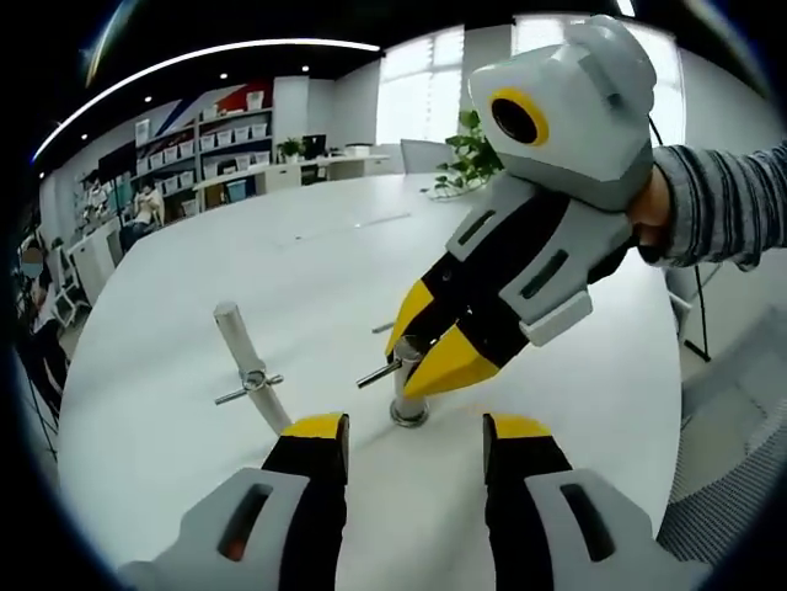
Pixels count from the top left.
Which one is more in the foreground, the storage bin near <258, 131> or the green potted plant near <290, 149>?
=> the green potted plant
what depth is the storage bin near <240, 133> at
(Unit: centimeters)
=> roughly 300.9 centimetres
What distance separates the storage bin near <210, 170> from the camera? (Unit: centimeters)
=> roughly 301.8 centimetres
